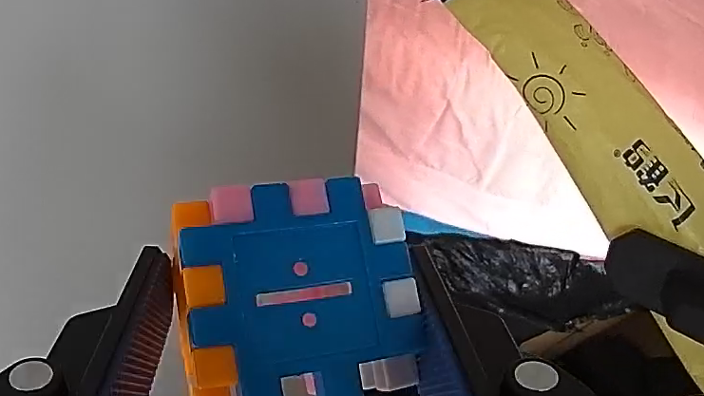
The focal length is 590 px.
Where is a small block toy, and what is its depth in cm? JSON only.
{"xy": [292, 280], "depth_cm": 9.1}
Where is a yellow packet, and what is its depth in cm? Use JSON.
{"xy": [635, 168], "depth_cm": 12.2}
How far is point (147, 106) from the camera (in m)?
0.292
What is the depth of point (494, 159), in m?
0.940
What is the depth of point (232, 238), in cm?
9.2
